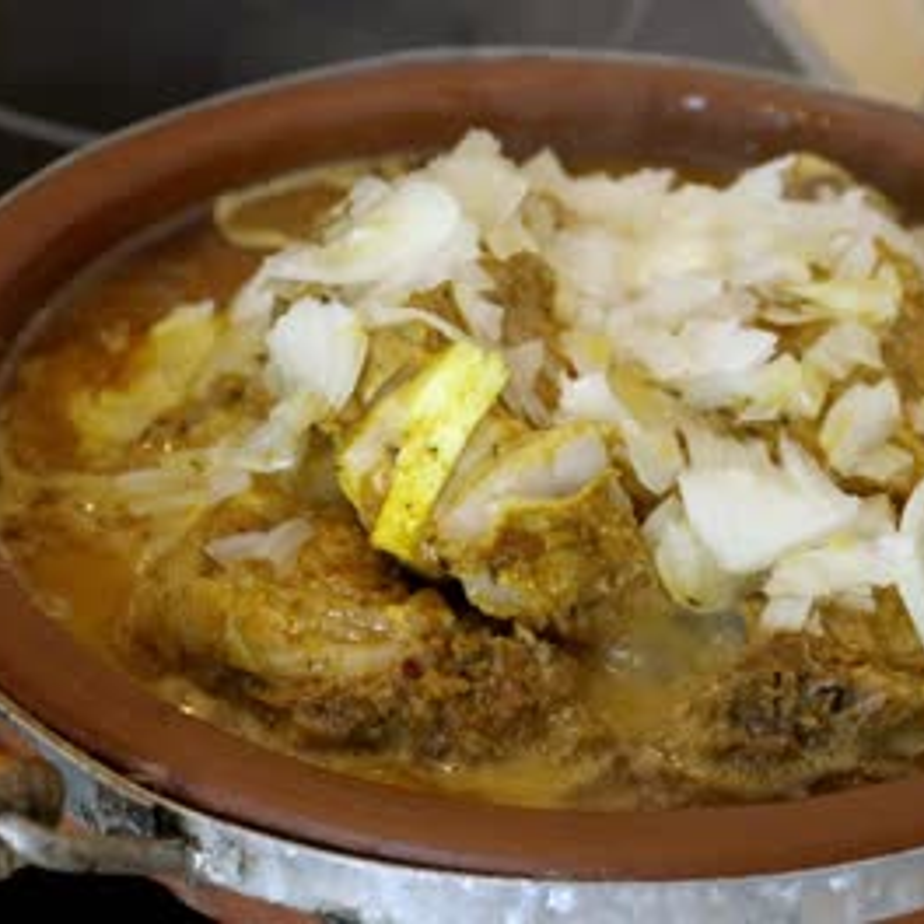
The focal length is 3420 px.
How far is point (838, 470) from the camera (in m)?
0.635
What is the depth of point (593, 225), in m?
0.706
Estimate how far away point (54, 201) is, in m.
0.710
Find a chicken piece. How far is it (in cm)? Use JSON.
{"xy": [341, 645], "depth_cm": 60.4}
